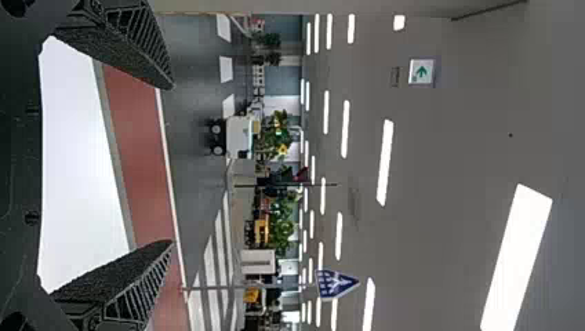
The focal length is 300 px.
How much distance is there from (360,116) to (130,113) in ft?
13.72

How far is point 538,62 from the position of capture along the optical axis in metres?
1.80

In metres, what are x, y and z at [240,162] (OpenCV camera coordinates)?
(-1.503, -0.063, 8.668)

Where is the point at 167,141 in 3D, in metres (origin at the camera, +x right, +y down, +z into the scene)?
(-1.283, -0.235, 3.058)

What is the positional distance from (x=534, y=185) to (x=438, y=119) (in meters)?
1.26

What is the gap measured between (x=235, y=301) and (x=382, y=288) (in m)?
4.51

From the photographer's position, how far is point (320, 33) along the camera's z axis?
9.56m

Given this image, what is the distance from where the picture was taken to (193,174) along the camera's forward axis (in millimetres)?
4060

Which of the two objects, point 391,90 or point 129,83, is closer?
point 129,83

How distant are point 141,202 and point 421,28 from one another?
329.6cm

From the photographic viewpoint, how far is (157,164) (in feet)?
9.15

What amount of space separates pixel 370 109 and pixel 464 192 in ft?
9.02

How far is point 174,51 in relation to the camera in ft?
10.98

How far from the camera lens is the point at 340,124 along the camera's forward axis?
726.3 centimetres

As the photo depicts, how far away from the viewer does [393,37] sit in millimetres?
4003

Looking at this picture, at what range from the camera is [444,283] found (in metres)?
2.87

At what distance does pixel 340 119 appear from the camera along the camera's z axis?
7255 mm

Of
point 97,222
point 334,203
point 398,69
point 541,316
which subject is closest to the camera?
point 97,222

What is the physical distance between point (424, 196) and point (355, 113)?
299.3 cm

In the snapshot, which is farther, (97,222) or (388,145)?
(388,145)

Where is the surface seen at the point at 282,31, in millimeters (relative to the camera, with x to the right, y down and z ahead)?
(-485, -6125, 13679)

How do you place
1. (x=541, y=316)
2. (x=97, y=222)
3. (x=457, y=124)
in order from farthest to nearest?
1. (x=457, y=124)
2. (x=541, y=316)
3. (x=97, y=222)

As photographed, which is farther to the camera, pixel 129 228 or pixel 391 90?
pixel 391 90
